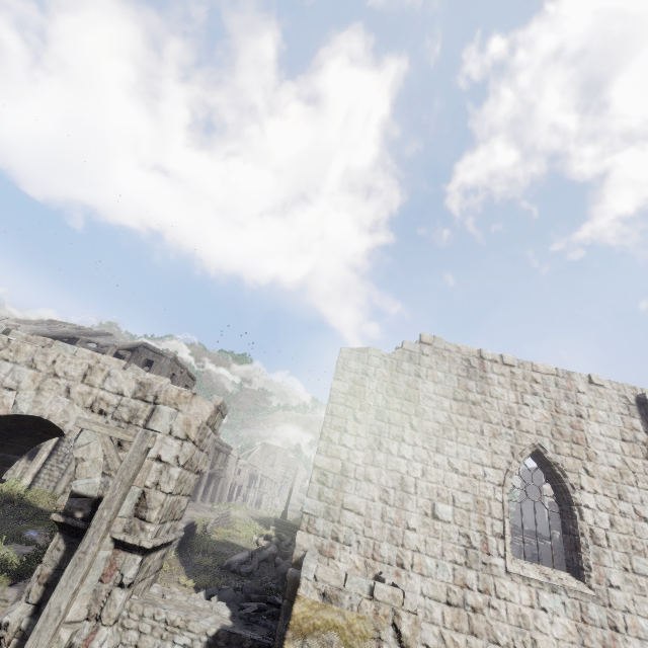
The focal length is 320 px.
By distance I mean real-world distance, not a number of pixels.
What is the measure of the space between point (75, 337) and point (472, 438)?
69.9 feet

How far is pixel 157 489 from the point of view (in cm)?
785

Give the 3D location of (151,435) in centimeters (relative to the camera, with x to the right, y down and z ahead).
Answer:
(-348, 225, 653)

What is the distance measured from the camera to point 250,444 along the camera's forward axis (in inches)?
2992

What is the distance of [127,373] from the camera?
906cm

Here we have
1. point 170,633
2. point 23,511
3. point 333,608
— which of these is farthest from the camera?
point 23,511

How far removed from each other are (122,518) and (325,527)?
15.4 ft

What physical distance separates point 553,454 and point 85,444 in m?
12.6

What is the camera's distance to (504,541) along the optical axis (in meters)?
8.27

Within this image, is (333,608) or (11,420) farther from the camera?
(11,420)

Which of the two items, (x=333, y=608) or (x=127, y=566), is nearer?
(x=333, y=608)

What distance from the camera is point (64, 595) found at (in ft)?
17.2

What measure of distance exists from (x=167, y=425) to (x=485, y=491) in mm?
8713

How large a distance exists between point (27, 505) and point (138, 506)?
36.6 feet

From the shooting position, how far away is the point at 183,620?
707 centimetres

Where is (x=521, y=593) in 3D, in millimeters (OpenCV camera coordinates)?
(4744, 6467, 7766)

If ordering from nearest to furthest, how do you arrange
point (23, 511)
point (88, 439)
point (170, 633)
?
point (170, 633) → point (88, 439) → point (23, 511)

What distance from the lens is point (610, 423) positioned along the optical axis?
986 centimetres

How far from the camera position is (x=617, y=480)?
9070 millimetres

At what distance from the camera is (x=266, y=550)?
563 inches

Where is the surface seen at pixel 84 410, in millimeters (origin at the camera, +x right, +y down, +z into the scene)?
(-6253, 2261, 8461)

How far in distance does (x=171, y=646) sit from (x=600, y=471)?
11607 mm

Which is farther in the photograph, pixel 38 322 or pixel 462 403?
pixel 38 322
